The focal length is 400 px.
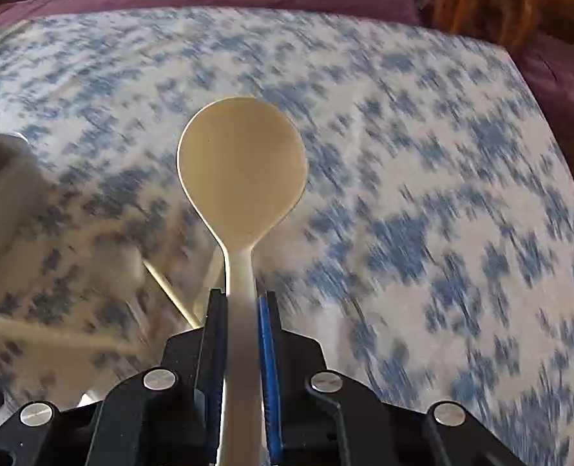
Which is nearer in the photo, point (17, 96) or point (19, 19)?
point (17, 96)

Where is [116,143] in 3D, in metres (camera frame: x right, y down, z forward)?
(-0.166, -0.087, 0.356)

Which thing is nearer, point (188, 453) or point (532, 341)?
point (188, 453)

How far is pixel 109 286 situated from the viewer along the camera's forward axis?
0.26m

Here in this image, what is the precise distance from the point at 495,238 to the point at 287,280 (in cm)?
17.3

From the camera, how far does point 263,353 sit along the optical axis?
0.313 feet

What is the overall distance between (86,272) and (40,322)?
52mm

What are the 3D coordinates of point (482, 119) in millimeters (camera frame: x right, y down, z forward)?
(226, -124, 401)

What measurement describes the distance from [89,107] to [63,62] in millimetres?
178

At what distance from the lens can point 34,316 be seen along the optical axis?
0.766 feet

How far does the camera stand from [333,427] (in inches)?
2.93

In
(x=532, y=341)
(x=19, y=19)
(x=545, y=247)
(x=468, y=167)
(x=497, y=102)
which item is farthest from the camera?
(x=19, y=19)

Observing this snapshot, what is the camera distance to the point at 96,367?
0.709 feet

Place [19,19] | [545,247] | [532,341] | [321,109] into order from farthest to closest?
[19,19]
[321,109]
[545,247]
[532,341]

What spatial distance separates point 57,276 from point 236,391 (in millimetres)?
219

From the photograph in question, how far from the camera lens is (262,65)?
46.0cm

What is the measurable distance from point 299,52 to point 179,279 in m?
0.36

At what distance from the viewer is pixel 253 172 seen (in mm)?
158

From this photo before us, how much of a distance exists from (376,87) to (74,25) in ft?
1.89

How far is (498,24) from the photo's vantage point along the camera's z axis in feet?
2.28

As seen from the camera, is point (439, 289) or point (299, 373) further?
point (439, 289)

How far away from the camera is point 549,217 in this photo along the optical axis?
12.08 inches

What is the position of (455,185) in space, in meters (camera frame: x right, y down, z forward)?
(0.151, -0.040, 0.329)
